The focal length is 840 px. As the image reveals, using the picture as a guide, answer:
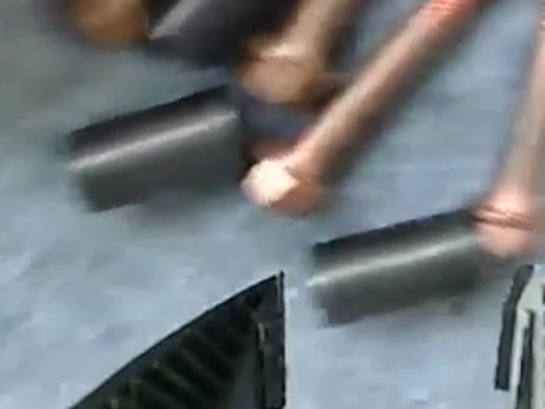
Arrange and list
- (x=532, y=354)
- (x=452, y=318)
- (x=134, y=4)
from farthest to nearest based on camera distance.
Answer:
(x=452, y=318) > (x=134, y=4) > (x=532, y=354)

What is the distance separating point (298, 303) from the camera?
0.627 feet

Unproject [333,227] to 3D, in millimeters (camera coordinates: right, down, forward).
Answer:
(14, 5, 186)

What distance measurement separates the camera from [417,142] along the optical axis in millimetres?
179

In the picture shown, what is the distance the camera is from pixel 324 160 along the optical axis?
170 mm

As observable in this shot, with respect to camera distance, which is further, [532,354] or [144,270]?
[144,270]

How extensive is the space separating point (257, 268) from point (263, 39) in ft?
0.17

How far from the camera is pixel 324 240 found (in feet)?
0.61

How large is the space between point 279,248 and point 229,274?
0.01 metres

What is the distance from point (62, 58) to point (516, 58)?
0.317ft

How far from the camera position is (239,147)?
16.8 centimetres

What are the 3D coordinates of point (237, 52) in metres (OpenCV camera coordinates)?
(-0.007, -0.030, 0.168)

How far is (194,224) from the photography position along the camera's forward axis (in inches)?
7.45

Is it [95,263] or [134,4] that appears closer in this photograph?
[134,4]

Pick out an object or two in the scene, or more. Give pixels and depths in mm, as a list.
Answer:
- loose sleeve [384,264]: 172 mm

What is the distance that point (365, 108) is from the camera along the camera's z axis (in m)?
0.17

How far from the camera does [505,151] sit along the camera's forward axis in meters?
0.18

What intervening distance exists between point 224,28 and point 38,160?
55 millimetres
